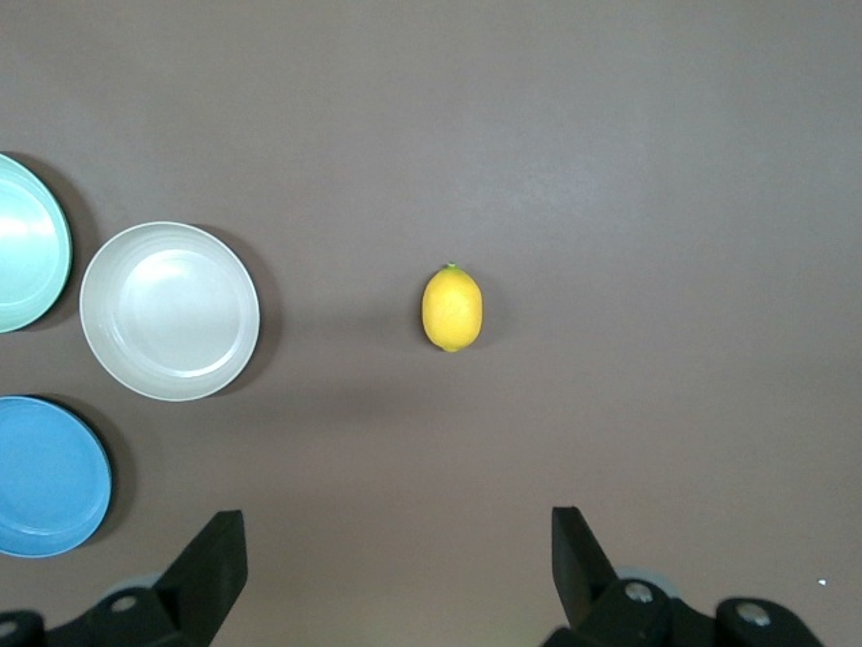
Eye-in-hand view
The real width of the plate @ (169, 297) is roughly 19.6 cm.
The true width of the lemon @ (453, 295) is 6.2 cm.
